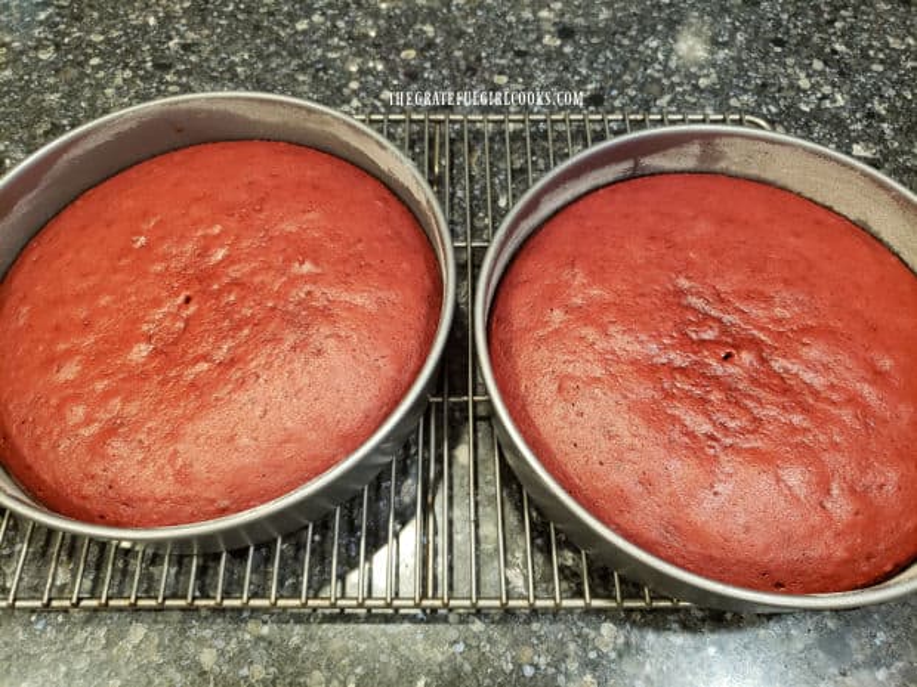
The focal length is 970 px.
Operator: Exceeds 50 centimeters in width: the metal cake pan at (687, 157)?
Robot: Nope.
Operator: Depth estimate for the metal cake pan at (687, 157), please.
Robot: 43.7 centimeters.
